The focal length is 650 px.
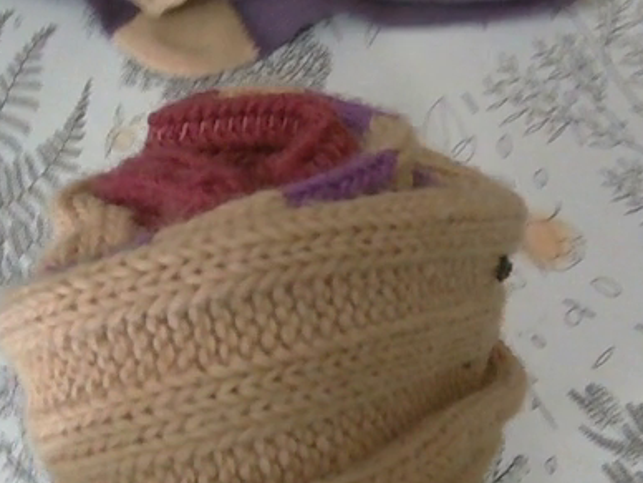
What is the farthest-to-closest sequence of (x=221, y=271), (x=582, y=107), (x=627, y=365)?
(x=582, y=107), (x=627, y=365), (x=221, y=271)

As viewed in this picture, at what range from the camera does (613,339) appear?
0.666 feet

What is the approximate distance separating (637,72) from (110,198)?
0.714 feet

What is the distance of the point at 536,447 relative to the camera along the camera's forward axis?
7.70 inches

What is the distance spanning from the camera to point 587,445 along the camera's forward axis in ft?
0.641

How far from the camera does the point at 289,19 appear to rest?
224 millimetres

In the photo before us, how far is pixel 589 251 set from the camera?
21.0 centimetres

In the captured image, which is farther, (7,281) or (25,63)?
(25,63)

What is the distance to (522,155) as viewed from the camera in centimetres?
21.9

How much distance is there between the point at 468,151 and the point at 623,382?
8.6 centimetres

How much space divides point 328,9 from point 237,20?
34 millimetres

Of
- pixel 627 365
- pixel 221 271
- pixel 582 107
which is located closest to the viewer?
pixel 221 271

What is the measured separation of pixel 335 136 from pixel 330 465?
0.088 ft

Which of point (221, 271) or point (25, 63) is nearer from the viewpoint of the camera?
point (221, 271)

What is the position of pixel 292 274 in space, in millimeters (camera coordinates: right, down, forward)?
(-2, 2, 44)

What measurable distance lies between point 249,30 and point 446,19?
2.73 inches

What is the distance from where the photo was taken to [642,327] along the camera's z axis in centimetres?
20.4

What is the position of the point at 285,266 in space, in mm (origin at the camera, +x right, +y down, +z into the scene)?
(-2, 2, 44)

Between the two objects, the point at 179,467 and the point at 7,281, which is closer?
the point at 179,467

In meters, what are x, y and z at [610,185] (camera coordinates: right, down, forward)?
(0.093, -0.018, 0.215)

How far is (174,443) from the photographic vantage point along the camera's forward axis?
4.4 centimetres

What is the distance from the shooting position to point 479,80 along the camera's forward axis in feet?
0.743

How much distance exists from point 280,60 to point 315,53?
1.3 cm
